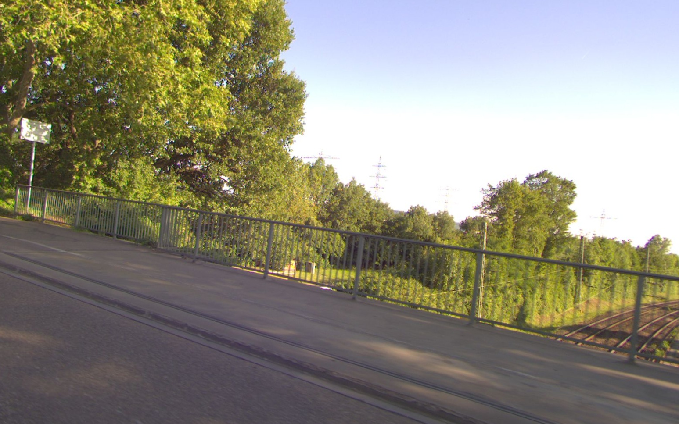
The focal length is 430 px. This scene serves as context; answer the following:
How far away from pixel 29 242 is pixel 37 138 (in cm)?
770

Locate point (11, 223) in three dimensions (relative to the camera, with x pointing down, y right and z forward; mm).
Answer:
(374, -10849, 13574)

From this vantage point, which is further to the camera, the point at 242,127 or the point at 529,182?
the point at 529,182

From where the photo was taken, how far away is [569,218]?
65203mm

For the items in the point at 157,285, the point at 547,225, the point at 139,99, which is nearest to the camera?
the point at 157,285

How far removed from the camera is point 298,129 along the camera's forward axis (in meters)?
30.1

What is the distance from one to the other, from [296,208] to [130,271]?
43811mm

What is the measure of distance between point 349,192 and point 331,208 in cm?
357

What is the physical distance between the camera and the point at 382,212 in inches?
2710

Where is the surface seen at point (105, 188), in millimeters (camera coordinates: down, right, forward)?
(-952, -9622, 17224)

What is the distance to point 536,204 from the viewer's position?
181 ft

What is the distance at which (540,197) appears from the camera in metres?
58.1

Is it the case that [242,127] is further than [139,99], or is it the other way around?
[242,127]

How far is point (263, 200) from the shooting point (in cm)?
2520

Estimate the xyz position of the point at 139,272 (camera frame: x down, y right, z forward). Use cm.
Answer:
(113, -390, 817)

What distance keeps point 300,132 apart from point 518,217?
3555 centimetres

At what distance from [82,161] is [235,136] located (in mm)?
7852

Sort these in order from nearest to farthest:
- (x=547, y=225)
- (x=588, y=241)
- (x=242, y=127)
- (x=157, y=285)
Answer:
1. (x=157, y=285)
2. (x=242, y=127)
3. (x=547, y=225)
4. (x=588, y=241)

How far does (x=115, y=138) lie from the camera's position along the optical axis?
52.1ft

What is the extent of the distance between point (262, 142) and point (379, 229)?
46603mm

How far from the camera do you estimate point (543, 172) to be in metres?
61.8

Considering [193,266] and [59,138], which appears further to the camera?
[59,138]

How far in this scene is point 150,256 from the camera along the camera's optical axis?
10.3 m
